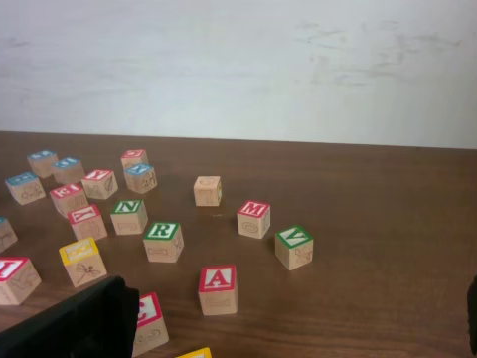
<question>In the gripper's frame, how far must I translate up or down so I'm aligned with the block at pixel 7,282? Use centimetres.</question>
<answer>It's 12.9 cm down in the gripper's frame.</answer>
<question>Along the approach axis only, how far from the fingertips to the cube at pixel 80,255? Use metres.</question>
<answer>Roughly 0.176 m ahead of the tips.</answer>
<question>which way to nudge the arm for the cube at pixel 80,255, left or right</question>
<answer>From what I can see, left.</answer>
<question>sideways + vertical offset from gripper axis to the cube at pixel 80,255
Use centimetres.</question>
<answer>It's 19.9 cm left and 12.4 cm down in the gripper's frame.</answer>
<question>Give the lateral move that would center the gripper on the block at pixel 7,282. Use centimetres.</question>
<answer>Roughly 24.5 cm left.</answer>
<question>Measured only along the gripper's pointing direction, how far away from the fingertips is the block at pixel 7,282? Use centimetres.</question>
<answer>Looks like 14.3 cm.</answer>
